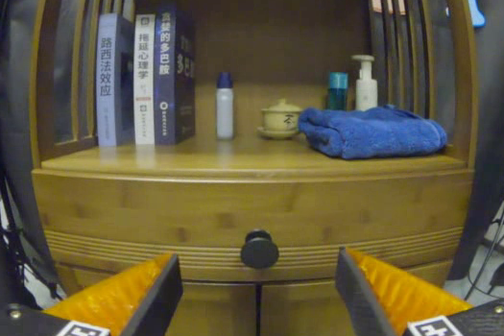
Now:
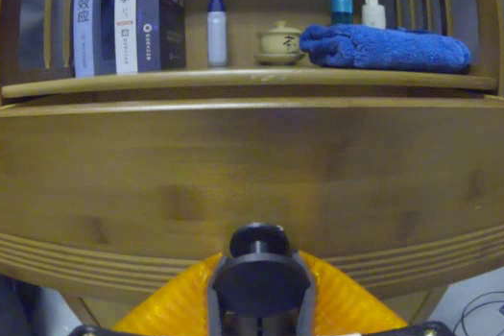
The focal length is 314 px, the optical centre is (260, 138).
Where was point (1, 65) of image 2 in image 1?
[38, 138]
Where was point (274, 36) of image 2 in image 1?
[275, 114]
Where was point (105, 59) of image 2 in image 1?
[124, 129]
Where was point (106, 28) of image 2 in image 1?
[125, 99]
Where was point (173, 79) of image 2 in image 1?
[189, 172]
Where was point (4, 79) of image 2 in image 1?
[42, 152]
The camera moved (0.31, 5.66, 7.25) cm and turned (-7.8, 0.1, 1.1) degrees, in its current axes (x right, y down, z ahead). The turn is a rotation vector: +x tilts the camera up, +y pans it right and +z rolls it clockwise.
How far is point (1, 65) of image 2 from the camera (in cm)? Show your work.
In image 1: (38, 138)
Lens distortion: too large to triangulate
Estimated depth ~ 23.5 cm
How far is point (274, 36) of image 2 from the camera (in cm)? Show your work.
In image 1: (275, 114)
Lens distortion: too large to triangulate
Estimated depth ~ 47.2 cm
